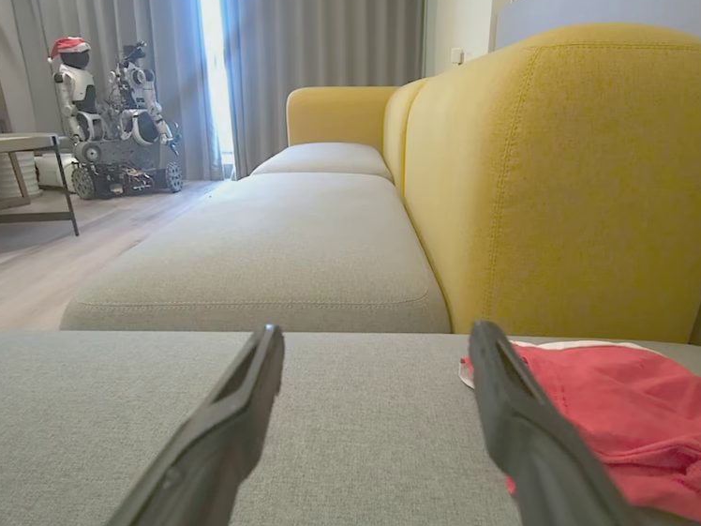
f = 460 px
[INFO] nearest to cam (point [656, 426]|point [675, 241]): point [656, 426]
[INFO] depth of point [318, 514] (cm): 23.6
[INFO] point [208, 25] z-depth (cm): 357.3
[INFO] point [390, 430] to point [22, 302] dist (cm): 161.6
